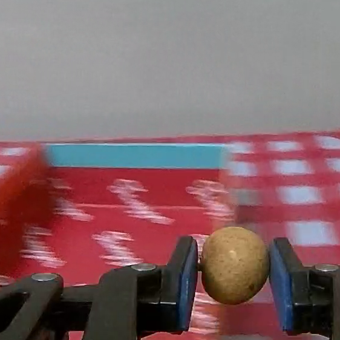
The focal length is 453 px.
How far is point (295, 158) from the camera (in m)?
0.47
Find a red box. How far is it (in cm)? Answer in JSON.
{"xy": [120, 205], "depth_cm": 37.1}
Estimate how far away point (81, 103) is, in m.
0.57
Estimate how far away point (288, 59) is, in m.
0.56
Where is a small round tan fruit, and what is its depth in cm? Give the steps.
Pixel: (233, 266)
Edges: (235, 225), (235, 305)
Span in the image = 305 − 225 = 80 px
True span ≈ 2.4 cm
Depth = focal length × true span / span in the image = 453 × 2.4 / 80 = 13.6 cm
